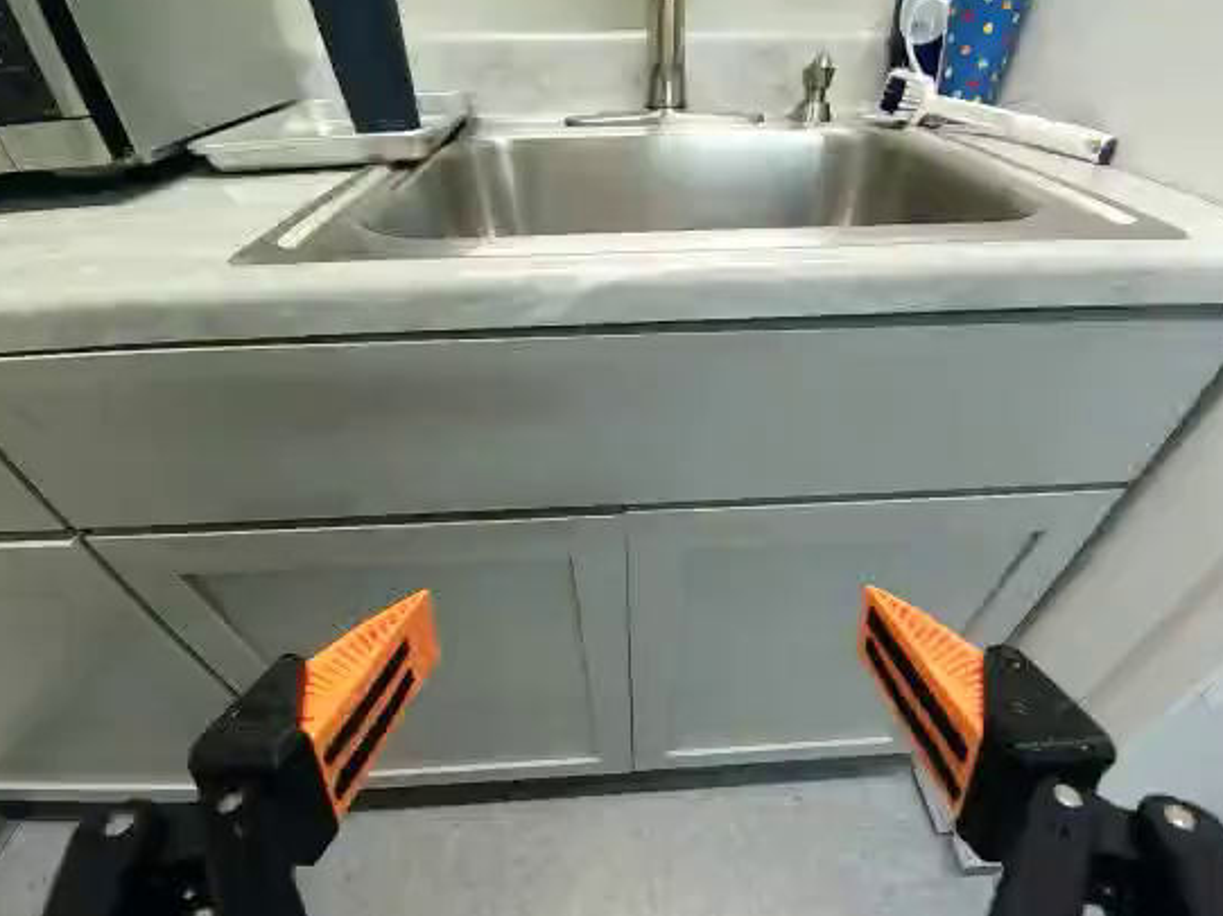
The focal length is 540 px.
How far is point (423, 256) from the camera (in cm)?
34.2
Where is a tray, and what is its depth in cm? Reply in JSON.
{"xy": [337, 145], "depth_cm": 51.7}
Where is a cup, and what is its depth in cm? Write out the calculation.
Pixel: (991, 7)
Endpoints: (948, 31), (1015, 42)
Apparent span = sqrt((1015 - 948)^2 + (42 - 31)^2) = 68 px
Physical span: about 7.7 cm
Depth = focal length * physical span / apparent span = 540 * 7.7 / 68 = 61.1 cm
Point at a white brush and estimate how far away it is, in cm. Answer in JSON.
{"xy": [909, 98], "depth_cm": 64.3}
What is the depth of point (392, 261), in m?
0.34
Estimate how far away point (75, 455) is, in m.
0.39
